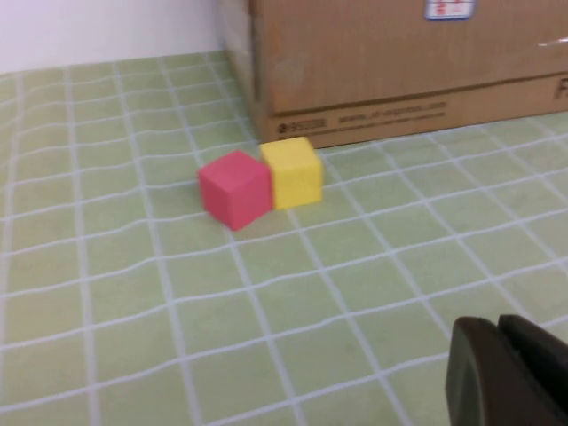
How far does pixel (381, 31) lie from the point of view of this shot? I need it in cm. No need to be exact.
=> 39 cm
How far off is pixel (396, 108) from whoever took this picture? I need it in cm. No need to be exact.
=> 44 cm
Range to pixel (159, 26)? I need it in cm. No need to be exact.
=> 59 cm
